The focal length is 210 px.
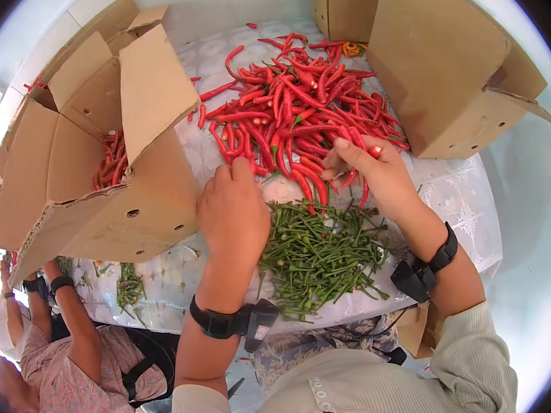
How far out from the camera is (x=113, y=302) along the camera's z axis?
0.289m

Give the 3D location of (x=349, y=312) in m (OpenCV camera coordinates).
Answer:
(0.104, 0.145, 0.256)

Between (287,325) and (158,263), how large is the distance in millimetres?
222

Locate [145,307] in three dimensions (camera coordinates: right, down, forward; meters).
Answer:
(-0.220, 0.170, 0.284)

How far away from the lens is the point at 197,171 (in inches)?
12.89

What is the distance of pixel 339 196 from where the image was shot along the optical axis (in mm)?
295

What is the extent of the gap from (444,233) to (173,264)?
14.86 inches

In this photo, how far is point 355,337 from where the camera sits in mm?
360

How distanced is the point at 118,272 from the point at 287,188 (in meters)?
0.336

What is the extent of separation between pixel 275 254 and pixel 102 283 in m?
0.354

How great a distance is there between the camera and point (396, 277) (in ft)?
0.725

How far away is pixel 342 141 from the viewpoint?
0.216 m

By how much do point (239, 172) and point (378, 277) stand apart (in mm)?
232

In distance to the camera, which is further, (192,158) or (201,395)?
(192,158)

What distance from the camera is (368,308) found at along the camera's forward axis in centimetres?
25.6

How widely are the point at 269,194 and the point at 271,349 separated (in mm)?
346

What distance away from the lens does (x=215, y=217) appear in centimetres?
23.1

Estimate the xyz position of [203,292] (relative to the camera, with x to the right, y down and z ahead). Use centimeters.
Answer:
(-8.3, 9.8, 22.2)

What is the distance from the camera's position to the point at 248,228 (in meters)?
0.232
